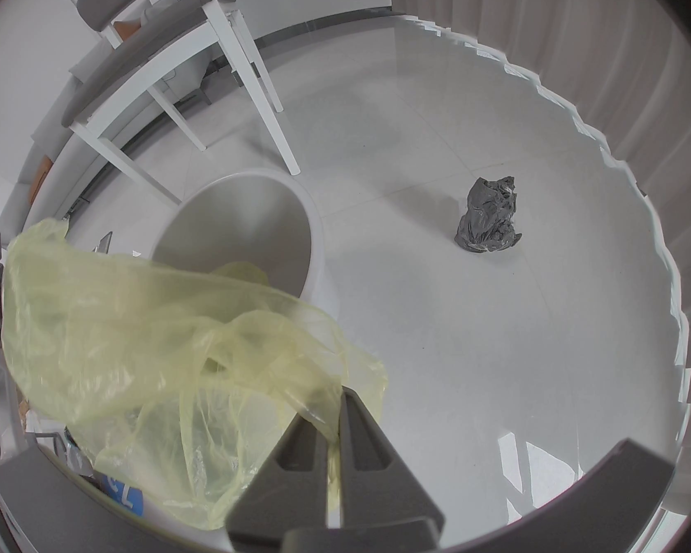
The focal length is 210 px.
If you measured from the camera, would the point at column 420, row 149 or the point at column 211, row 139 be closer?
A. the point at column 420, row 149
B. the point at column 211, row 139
A
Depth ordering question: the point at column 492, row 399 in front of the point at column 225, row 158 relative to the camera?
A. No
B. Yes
B
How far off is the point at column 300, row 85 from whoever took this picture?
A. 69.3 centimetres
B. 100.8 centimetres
A
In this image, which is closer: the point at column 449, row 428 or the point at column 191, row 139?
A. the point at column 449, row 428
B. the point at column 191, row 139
A
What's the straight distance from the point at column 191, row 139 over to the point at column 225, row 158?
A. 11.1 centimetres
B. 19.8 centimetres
B
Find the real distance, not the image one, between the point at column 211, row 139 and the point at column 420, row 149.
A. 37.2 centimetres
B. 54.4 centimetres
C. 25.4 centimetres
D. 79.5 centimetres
D
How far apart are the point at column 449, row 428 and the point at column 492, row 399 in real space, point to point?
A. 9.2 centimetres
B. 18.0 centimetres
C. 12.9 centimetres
A
